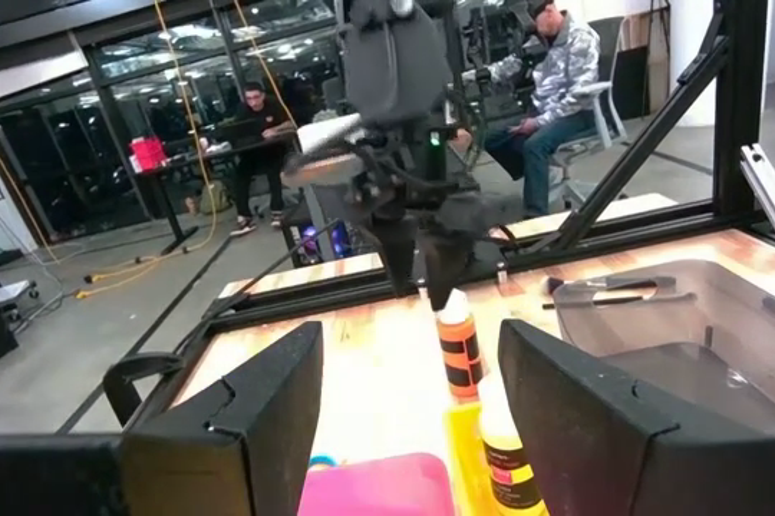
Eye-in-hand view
Is the bottle near (454, 317) left or right of the gripper, and by how much? Reply in plain English.
Answer: The lateral move that lines the hand up with the bottle near (454, 317) is 5.7 cm right.
How far ahead of the fingertips is the bottle near (454, 317), measured along the gripper's pointing direction? Reply in plain English.
Answer: To be level with the bottle near (454, 317), the gripper must still advance 27.0 cm.
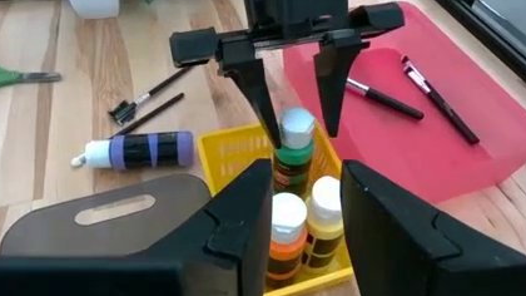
Is the red tray near (417, 152) left or right of the gripper, and by how much? Reply in plain English.
Answer: The lateral move that lines the hand up with the red tray near (417, 152) is 14.9 cm right.
How far ahead of the fingertips is the white cap near (289, 212), measured along the gripper's pointing direction? Reply in plain English.
Answer: To be level with the white cap near (289, 212), the gripper must still advance 12.6 cm.
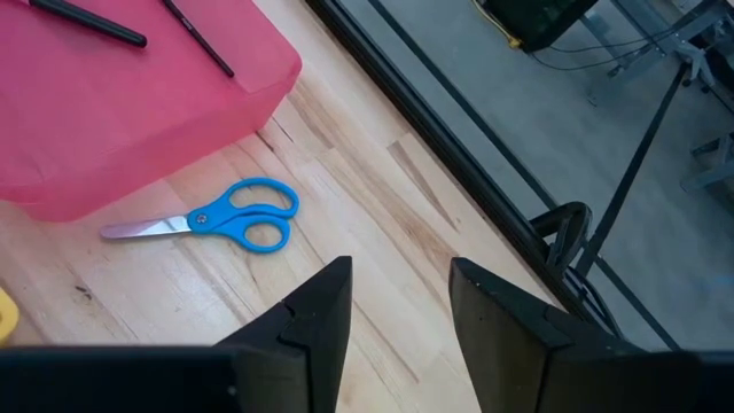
Is the blue-handled scissors near (220, 218) left or right of the gripper, and by how much? Reply in plain English.
Answer: The lateral move that lines the hand up with the blue-handled scissors near (220, 218) is 11.1 cm left.
How far ahead of the fingertips is the blue-handled scissors near (220, 218), measured along the gripper's pointing direction? Reply in plain English.
Answer: To be level with the blue-handled scissors near (220, 218), the gripper must still advance 14.0 cm.
